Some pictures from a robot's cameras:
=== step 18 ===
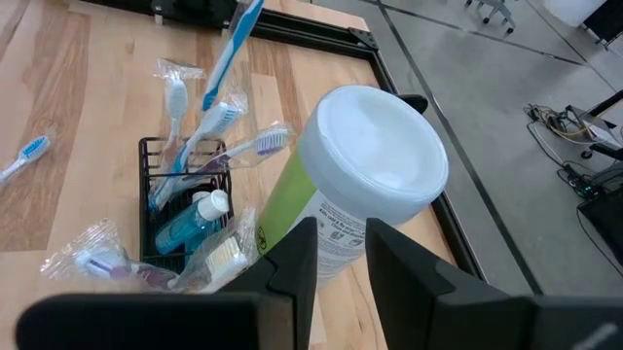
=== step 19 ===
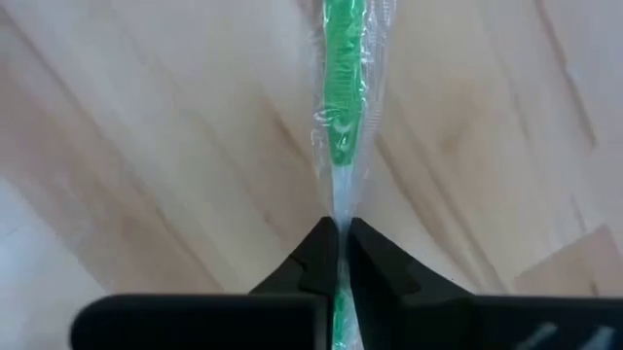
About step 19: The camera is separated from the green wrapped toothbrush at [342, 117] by 0.1 m.
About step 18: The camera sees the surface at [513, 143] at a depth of 2.6 m.
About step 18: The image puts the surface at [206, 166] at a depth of 0.3 m.
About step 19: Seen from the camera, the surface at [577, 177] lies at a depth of 0.1 m.
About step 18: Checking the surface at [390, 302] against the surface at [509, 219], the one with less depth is the surface at [390, 302].
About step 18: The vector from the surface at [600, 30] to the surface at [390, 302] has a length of 7.0 m.
